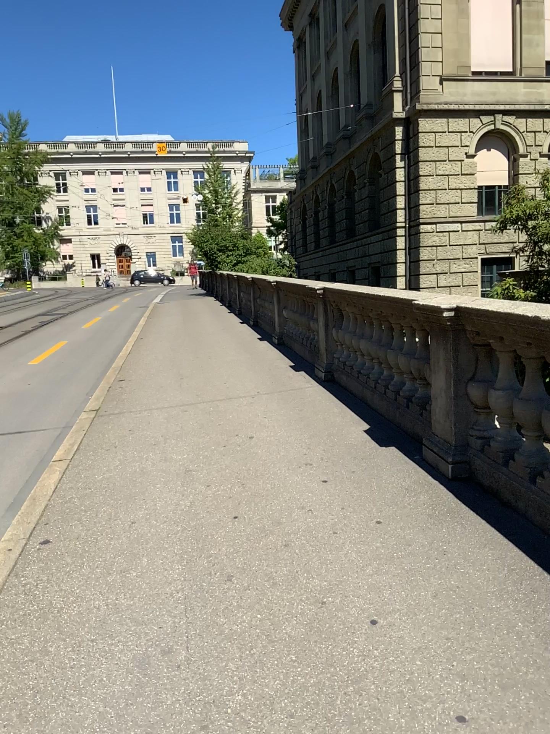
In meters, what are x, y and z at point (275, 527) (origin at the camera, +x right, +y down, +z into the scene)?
(-0.01, 0.85, 3.18)

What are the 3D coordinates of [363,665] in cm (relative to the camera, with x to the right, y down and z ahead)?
(30, 103, 209)

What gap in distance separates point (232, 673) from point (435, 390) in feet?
7.49

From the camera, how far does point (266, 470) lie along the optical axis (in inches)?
156

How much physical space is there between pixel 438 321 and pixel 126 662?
2545 millimetres

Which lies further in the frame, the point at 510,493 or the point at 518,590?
the point at 510,493

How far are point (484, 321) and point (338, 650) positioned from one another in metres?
1.86

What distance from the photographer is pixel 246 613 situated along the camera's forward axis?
96.1 inches

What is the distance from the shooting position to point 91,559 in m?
3.00

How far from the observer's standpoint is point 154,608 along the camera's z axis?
8.31ft

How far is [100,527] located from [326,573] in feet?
4.41

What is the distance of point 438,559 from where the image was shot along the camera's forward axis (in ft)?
9.02

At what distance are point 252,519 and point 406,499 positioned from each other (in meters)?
0.87

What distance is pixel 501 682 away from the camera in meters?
1.97

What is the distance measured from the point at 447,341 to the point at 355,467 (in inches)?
38.9

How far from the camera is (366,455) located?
4.16 m

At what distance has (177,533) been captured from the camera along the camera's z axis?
3211 mm

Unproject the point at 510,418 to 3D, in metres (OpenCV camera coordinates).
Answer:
(1.27, 0.29, 3.32)

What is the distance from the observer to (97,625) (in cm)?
244
